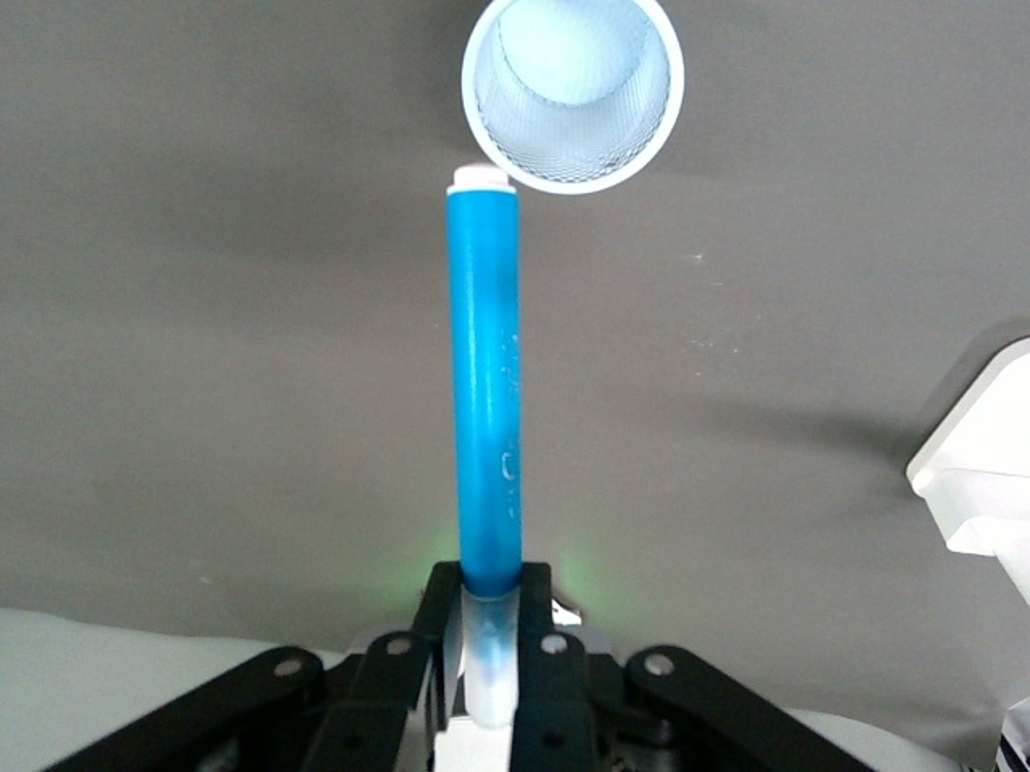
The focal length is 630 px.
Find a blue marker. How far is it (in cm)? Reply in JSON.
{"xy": [480, 197], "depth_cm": 12.6}
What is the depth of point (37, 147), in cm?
40.3
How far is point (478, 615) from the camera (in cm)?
15.0
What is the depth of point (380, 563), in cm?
71.0
